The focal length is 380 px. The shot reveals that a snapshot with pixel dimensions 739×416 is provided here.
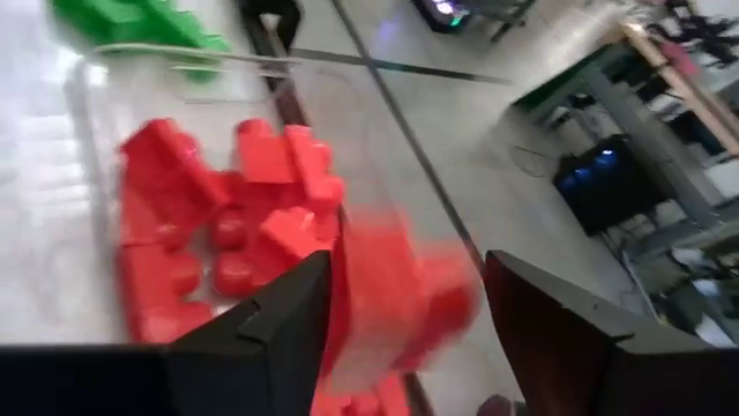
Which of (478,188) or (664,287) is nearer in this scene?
(478,188)

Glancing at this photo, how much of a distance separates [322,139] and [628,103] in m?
2.555

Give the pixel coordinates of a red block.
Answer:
[397,302]

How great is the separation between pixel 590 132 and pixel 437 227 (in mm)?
1762

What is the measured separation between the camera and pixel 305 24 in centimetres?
187.8

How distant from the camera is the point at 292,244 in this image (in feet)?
0.744

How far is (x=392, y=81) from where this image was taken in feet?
6.595

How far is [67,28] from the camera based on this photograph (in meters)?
0.298

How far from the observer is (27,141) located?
243mm

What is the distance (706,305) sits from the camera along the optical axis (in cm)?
222.1

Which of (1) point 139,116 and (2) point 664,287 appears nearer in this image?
(1) point 139,116

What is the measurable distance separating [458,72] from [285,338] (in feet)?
8.758

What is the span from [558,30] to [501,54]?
1.138 meters

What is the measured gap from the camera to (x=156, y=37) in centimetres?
32.1

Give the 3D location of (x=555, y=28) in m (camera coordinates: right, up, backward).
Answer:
(1.867, 1.778, -3.665)

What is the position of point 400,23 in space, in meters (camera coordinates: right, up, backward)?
(0.213, 1.199, -2.421)

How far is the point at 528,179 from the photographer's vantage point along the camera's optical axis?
219.9cm

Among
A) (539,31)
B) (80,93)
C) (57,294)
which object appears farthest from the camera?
(539,31)
